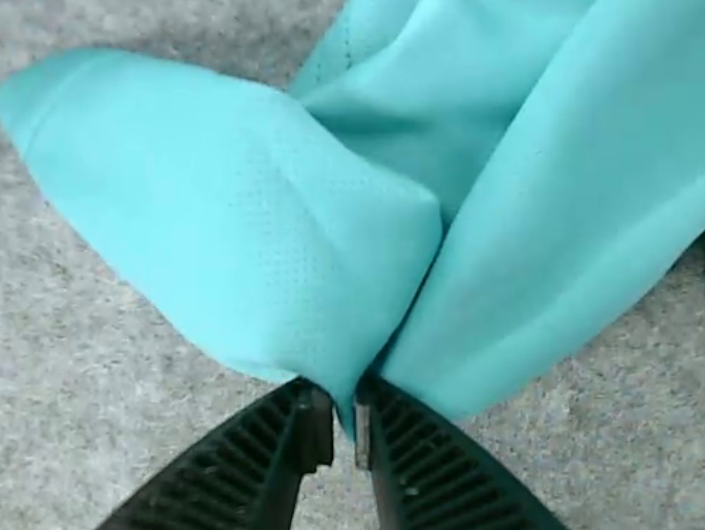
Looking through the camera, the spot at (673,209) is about 5.1 inches away.
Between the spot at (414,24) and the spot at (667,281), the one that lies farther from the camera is the spot at (667,281).
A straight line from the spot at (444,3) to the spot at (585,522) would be 5.4 inches long.
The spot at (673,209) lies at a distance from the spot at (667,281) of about 1.2 inches.
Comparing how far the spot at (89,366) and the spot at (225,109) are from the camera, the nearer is the spot at (225,109).
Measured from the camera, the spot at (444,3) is 5.0 inches away.
